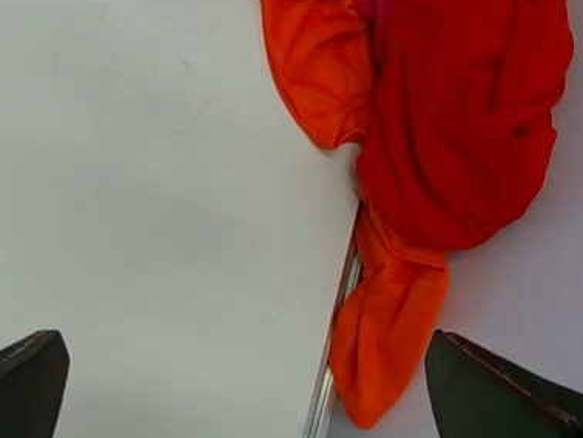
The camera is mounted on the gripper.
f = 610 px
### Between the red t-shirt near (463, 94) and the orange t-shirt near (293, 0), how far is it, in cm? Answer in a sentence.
The distance of the orange t-shirt near (293, 0) from the red t-shirt near (463, 94) is about 14.7 centimeters.

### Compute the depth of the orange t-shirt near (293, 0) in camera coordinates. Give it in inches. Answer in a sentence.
The camera is separated from the orange t-shirt near (293, 0) by 18.9 inches.

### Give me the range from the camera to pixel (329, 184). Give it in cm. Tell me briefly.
The distance from the camera to pixel (329, 184) is 49.9 centimeters.

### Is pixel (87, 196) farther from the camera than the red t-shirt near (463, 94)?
No

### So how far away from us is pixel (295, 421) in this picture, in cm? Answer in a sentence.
Relative to the camera, pixel (295, 421) sits at a depth of 46.0 centimeters.

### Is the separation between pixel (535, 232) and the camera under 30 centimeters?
No

